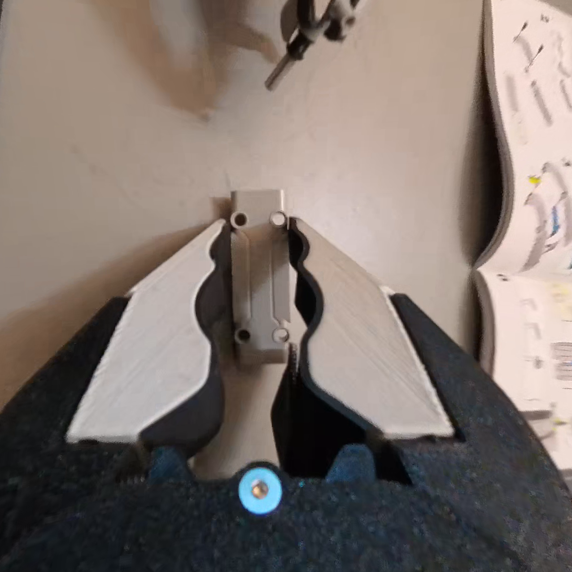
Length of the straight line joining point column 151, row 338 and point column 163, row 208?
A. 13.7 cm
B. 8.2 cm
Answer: B
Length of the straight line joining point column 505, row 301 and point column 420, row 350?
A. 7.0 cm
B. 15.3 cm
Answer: B
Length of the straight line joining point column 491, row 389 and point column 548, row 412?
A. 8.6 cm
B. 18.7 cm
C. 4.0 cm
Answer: B
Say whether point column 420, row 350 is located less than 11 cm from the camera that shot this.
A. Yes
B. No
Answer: A
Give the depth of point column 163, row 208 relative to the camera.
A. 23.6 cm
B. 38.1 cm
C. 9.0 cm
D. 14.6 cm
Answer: D
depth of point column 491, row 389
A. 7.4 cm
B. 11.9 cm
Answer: A
